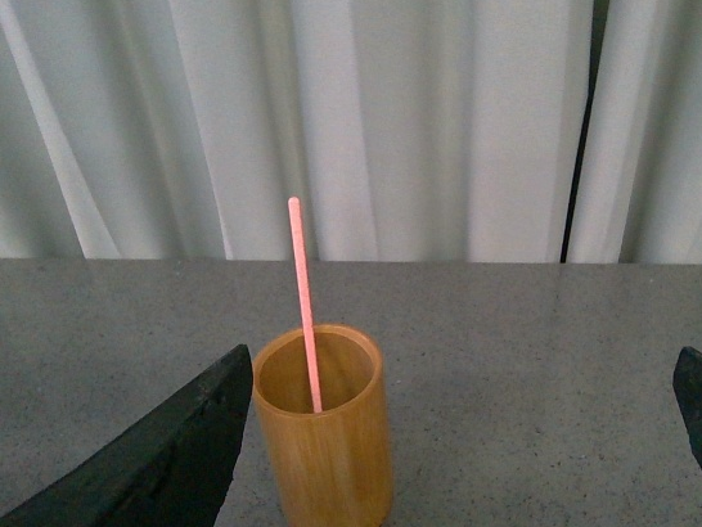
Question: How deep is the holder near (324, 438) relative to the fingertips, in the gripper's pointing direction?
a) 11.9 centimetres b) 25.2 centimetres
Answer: a

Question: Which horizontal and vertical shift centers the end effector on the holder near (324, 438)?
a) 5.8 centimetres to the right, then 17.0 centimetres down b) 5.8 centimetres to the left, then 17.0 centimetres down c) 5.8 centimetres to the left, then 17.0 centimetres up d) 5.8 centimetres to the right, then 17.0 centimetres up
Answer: b

